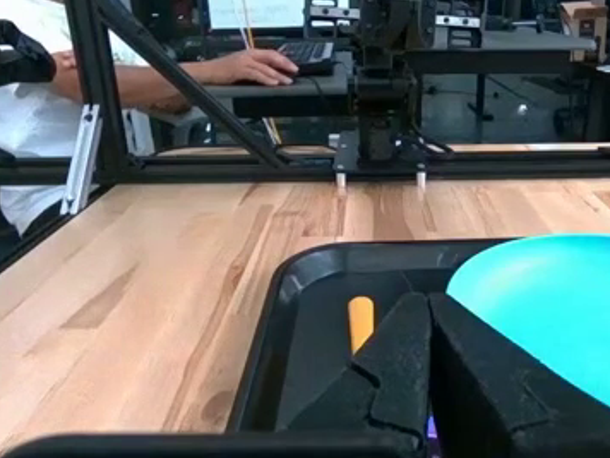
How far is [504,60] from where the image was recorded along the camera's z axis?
1.042 meters

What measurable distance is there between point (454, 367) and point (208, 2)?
3.246 metres

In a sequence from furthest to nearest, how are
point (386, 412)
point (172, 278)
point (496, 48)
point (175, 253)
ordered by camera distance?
point (496, 48)
point (175, 253)
point (172, 278)
point (386, 412)

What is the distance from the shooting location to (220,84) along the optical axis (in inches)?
43.89

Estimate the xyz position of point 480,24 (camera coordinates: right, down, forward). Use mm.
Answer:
(183, -213, 556)

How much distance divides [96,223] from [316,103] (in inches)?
21.35

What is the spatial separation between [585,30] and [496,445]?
112.25 inches

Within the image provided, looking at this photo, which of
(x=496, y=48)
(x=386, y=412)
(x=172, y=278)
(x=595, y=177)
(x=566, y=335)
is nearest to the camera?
(x=386, y=412)

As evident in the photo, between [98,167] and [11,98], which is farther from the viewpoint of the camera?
[11,98]

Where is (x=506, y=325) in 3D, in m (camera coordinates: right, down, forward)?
(0.150, 0.071, 0.398)

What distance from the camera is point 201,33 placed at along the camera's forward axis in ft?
10.672

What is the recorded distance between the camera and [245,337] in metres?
0.427

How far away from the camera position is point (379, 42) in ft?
1.721

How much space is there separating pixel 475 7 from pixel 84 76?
18.95 inches

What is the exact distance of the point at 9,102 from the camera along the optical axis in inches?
35.35

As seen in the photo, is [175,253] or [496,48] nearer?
[175,253]

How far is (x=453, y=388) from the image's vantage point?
7.8 centimetres

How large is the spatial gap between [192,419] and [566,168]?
1.953ft

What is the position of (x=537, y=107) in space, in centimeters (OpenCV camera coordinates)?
(156.1, -81.9, 355.6)

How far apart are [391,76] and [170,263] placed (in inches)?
13.85

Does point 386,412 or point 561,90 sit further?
point 561,90

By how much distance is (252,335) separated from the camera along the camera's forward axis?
0.428 meters

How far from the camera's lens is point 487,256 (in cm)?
43.5
